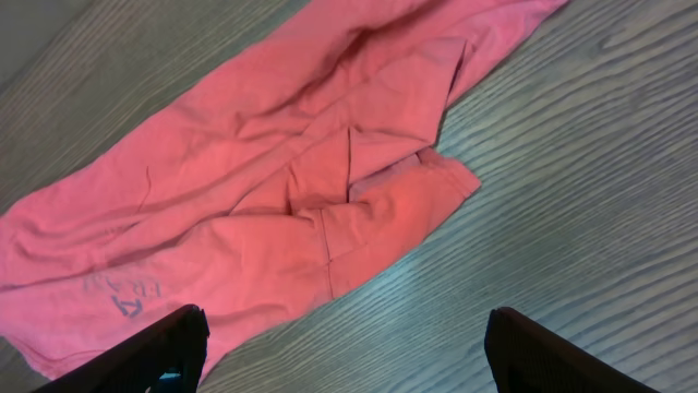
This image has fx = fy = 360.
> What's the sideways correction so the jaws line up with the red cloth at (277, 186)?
6.9 cm left
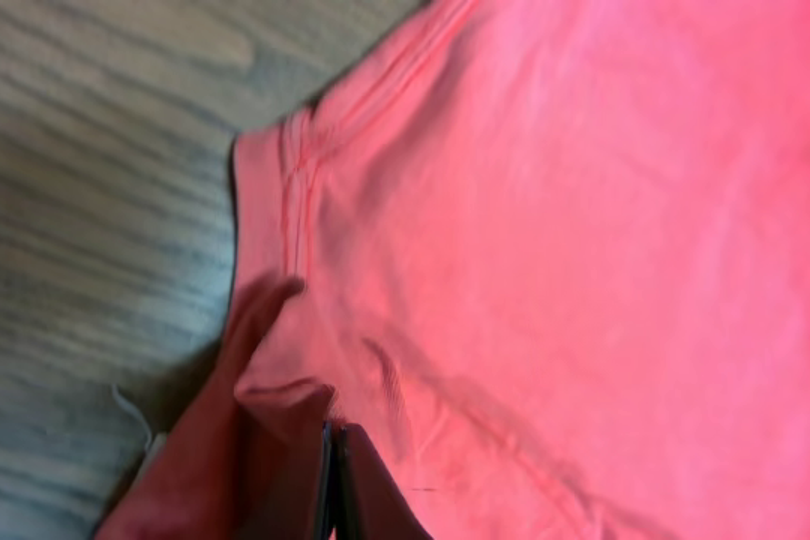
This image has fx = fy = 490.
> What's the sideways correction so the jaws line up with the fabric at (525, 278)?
6.7 cm right
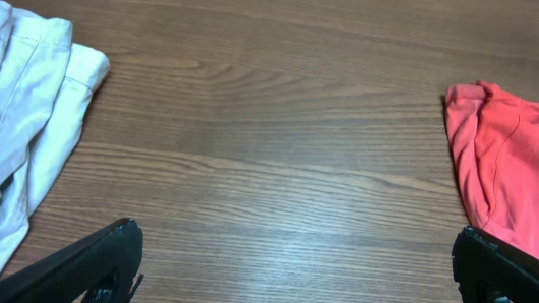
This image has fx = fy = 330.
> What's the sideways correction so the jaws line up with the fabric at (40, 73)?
24.4 cm left
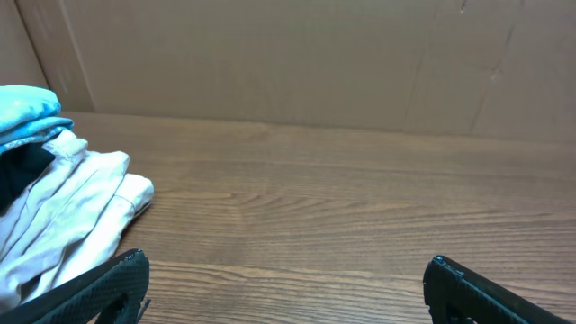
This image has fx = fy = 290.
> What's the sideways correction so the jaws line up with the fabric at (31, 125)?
24.9 cm left
